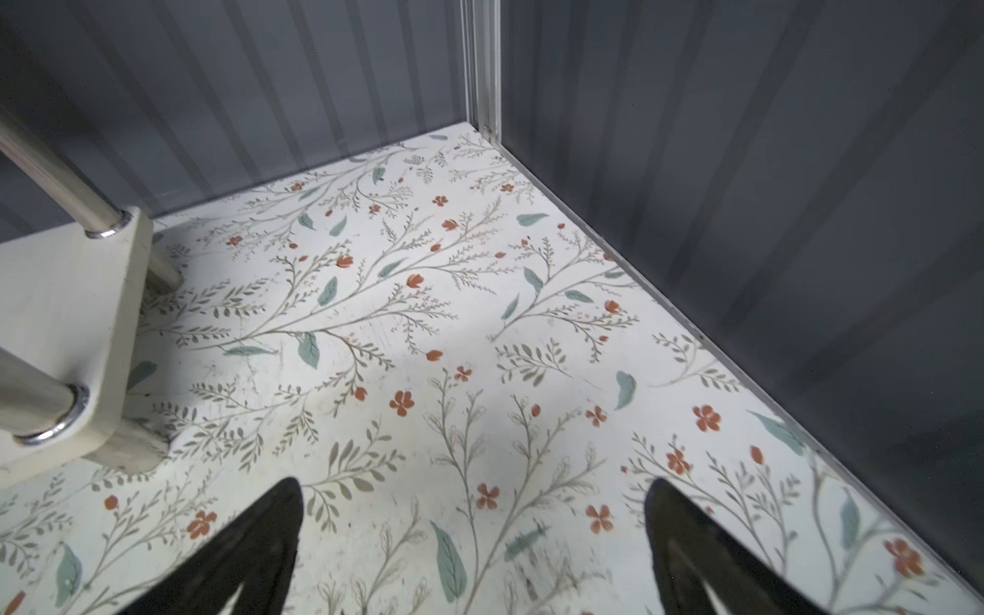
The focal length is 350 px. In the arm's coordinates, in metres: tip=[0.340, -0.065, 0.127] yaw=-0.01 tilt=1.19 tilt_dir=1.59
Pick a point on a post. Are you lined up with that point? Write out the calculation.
Post: pixel (77, 201)
Spot straight below the gripper: (483, 559)
Error right in the image: about -0.280 m
Error up in the image: about 0.186 m
Image right, in the arm's axes = (cos(yaw), sin(yaw)) = (cos(-0.01), sin(-0.01)) = (1.000, -0.010)
Image up, in the arm's axes = (-sin(yaw), cos(yaw)) = (0.010, 1.000)
Move = error right * image right + error up * image up = -0.280 * (1.000, -0.010) + 0.186 * (0.010, 1.000) = (-0.278, 0.189) m
Goal = tip + move = (0.340, -0.065) + (-0.278, 0.189) = (0.062, 0.124) m
Distance to move = sqrt((-0.278)^2 + 0.189^2) = 0.336 m
Lined up (within 0.02 m)? 0.336 >= 0.02, so no
